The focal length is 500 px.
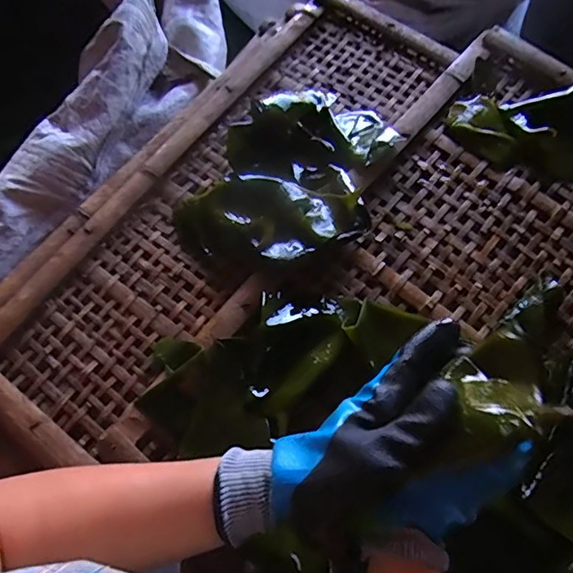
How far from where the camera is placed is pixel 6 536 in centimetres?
29.6

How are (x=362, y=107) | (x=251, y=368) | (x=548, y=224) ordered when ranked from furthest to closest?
(x=362, y=107) > (x=548, y=224) > (x=251, y=368)

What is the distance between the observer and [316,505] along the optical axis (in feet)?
1.59

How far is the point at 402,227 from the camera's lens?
624 mm

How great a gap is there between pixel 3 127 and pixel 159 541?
1.00m

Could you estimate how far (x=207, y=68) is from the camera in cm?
90.6

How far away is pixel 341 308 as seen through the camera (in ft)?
1.90

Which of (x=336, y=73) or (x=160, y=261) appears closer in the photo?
(x=160, y=261)

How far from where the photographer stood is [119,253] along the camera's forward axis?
649mm

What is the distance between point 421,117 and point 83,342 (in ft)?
1.72

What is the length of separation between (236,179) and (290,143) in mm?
87

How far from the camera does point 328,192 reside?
62.7 centimetres

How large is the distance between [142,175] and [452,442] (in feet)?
1.76

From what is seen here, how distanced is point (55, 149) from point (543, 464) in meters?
0.78

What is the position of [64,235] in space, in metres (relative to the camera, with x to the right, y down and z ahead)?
(-0.298, -0.068, 0.674)

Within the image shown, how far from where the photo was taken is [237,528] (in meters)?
0.33

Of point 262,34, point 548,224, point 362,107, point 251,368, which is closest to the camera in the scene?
point 251,368

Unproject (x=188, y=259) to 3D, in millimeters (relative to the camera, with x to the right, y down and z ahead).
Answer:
(-124, -35, 639)

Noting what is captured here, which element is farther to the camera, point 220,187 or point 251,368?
point 220,187

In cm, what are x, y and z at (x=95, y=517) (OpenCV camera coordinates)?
(-11.8, 14.3, 31.2)

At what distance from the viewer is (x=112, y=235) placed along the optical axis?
65.9cm

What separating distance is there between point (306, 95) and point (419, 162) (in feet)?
0.59

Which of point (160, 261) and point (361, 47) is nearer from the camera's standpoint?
point (160, 261)
